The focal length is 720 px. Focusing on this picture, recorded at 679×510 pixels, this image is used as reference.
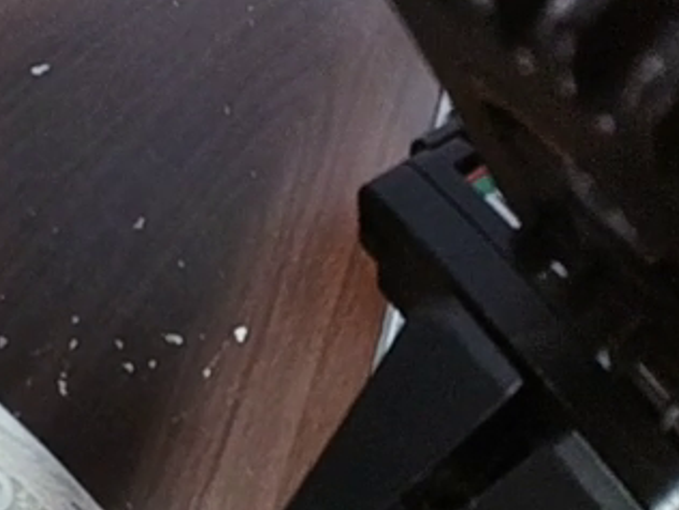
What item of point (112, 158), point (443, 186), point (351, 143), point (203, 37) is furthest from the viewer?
point (351, 143)

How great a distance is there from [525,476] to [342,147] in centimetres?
30.4

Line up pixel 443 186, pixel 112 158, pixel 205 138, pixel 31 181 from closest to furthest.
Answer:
1. pixel 443 186
2. pixel 31 181
3. pixel 112 158
4. pixel 205 138

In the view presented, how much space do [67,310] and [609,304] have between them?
15.2cm

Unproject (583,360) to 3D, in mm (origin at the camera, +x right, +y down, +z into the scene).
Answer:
(35, 14, 98)

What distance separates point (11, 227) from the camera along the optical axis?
0.194 metres

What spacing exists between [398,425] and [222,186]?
198 mm

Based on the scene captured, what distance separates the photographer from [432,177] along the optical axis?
11.6 cm

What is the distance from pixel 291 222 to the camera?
311 millimetres

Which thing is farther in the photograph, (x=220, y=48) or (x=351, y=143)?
(x=351, y=143)

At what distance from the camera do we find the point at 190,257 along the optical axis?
251 millimetres

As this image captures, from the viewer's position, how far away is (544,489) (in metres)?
0.088

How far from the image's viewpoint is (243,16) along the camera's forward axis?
358mm

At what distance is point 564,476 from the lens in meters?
0.087

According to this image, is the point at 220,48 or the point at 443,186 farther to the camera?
the point at 220,48

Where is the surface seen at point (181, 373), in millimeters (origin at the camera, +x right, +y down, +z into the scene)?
(-50, 38, 224)

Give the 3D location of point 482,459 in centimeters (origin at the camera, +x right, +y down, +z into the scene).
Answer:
(2.2, 3.0, 10.3)

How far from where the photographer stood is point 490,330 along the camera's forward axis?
4.00 inches

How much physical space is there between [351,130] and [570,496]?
1.072ft

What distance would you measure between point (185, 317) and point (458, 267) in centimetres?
14.8

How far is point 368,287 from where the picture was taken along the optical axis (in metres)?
0.341

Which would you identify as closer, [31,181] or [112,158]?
[31,181]

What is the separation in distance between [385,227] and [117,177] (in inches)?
5.80
